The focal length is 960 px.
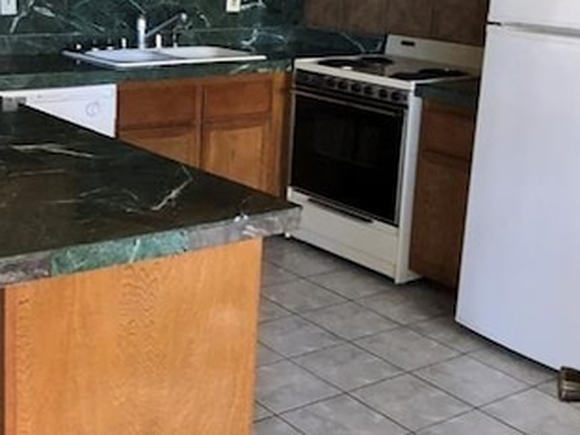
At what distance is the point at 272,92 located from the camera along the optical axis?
184 inches

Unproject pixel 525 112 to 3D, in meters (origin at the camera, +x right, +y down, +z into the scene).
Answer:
(0.83, -0.38, 3.48)

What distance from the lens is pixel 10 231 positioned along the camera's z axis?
179 cm

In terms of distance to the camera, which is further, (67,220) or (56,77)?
(56,77)

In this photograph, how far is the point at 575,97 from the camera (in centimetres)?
331

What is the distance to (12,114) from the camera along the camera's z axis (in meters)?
2.97

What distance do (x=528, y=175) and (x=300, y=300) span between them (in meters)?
1.14

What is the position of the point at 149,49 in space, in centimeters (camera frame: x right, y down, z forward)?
(-69, -83, 468)

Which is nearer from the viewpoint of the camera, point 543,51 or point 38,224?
point 38,224

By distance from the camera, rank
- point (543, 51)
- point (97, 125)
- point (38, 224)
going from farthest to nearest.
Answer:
point (97, 125)
point (543, 51)
point (38, 224)

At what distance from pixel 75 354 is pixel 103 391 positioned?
0.38 feet

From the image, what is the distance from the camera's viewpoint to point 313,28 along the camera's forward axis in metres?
5.31

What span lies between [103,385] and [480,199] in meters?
2.14

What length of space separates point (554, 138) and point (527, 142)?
122 millimetres

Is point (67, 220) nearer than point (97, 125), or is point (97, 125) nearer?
point (67, 220)

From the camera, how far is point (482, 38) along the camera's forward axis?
4427 mm

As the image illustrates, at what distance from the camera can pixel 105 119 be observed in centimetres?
404

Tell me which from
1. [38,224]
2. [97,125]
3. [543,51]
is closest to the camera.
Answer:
[38,224]

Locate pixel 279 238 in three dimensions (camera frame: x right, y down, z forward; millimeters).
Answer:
(-55, 108, 4962)

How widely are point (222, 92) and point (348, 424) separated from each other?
1.88 meters

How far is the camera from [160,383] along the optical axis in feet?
6.71

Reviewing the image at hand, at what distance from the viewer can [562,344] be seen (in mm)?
3533

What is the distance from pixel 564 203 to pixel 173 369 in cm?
185
